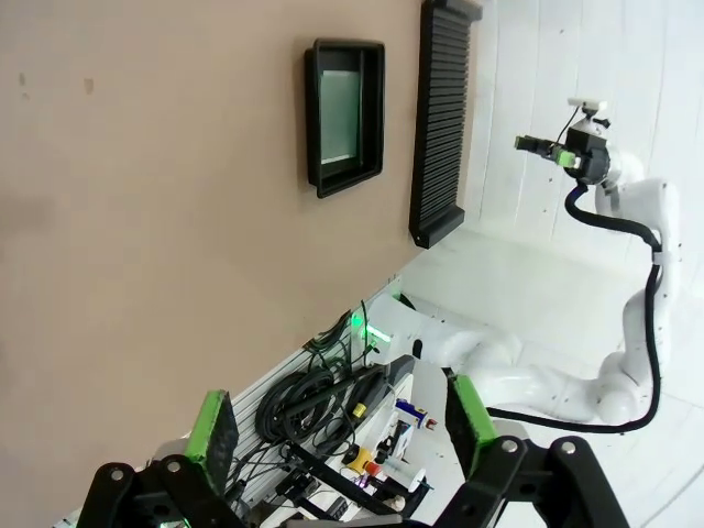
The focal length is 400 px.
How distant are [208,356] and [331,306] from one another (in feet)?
0.756

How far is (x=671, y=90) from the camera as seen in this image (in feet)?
3.709

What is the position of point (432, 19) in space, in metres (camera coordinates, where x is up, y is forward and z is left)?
(0.403, 0.547, -0.133)

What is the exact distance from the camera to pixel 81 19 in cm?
20.4

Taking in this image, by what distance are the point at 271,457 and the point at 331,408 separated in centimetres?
24.0

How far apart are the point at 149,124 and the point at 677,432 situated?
2.645m

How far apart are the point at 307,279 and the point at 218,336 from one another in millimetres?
154

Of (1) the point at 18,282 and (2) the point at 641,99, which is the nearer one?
(1) the point at 18,282

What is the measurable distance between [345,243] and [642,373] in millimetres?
622

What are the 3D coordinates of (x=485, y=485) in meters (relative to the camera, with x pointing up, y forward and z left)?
(-0.052, 0.081, -0.032)

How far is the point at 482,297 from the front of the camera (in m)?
2.052

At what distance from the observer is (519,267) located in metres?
1.851

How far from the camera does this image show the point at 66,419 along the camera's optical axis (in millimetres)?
292

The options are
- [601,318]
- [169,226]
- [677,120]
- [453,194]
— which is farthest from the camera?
[601,318]

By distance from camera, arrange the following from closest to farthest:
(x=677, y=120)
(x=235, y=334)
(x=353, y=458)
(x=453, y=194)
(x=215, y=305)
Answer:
(x=215, y=305)
(x=235, y=334)
(x=453, y=194)
(x=353, y=458)
(x=677, y=120)

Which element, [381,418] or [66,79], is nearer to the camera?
[66,79]

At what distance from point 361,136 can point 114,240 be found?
0.352 meters

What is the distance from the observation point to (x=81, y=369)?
30.0 centimetres

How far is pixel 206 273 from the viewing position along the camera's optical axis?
15.59 inches

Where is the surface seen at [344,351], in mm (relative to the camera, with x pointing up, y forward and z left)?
(-209, 993, 15)

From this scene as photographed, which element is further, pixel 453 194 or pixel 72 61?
pixel 453 194

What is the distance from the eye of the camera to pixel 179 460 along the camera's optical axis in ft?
0.308

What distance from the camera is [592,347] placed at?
5.703ft
